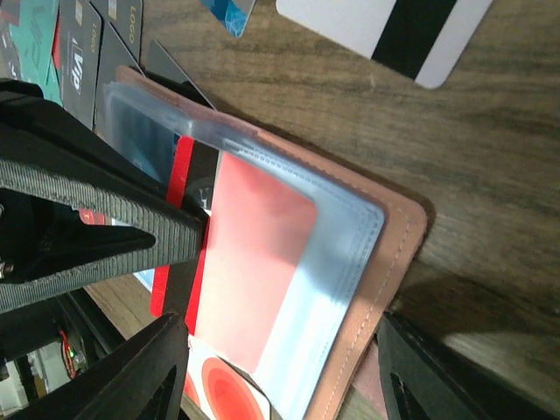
Q1. In relation to the black card at (123,13), is the blue card at (234,13) right or left in the image?
A1. right

Q2. If the robot picked up the black card at (123,13) and set it down at the card holder at (359,209), would the object move farther from the camera or closer to the camera?
A2. closer

Q3. To bring the black card at (123,13) to the card holder at (359,209), is the motion to the right or to the left in the image?
A3. right

Q4. If we drive the gripper forward 3cm, do the fingertips stop short of the point where they'd be even with the blue card at (234,13)?
A4. Yes.

Q5. Assuming the card holder at (359,209) stays put, should the black card at (123,13) be carried down or up in the picture to reach it?
A5. down

Q6. Picture-wise, does getting the blue card at (234,13) to the card holder at (359,209) require moving it down or up?
A6. down

